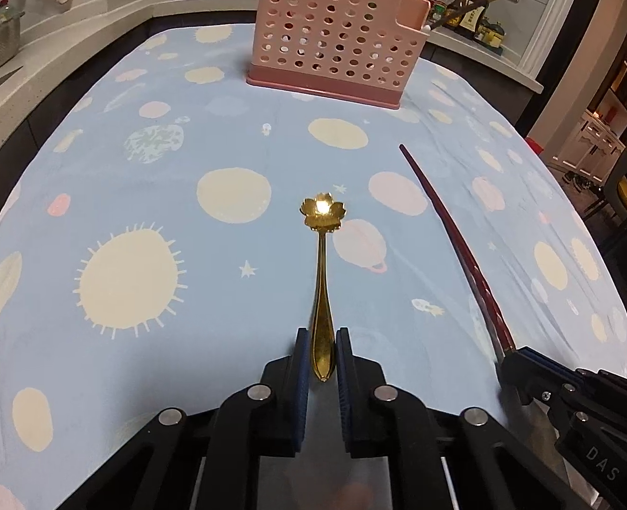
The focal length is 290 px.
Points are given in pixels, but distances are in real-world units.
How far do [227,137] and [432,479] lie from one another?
242mm

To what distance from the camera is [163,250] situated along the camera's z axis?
15.0cm

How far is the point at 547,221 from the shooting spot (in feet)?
0.833

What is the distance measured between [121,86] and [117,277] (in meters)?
0.274

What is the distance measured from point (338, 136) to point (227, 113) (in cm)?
10.3

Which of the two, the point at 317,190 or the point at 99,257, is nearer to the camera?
the point at 99,257

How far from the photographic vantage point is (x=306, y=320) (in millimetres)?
145

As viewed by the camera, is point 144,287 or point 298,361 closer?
point 298,361

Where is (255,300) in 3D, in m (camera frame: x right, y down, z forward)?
(-0.029, 0.023, 0.146)

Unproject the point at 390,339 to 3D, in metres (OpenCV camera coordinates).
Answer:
(0.041, 0.044, 0.147)

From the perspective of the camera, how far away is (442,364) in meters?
0.142

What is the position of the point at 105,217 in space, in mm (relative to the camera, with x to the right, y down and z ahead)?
(-134, -25, 153)

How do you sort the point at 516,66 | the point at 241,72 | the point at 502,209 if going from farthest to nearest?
1. the point at 516,66
2. the point at 241,72
3. the point at 502,209

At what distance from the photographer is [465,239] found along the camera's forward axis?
0.202m

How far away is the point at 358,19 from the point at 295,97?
11.0 cm

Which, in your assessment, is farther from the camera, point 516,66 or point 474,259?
point 516,66

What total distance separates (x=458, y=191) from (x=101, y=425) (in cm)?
30.2

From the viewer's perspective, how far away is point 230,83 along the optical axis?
0.899 ft

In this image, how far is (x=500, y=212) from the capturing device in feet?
0.770

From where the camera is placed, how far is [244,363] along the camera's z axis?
0.127 metres

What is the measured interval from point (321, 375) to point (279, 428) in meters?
0.061

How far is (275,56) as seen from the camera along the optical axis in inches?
10.21

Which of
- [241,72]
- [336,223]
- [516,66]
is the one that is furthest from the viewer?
[516,66]
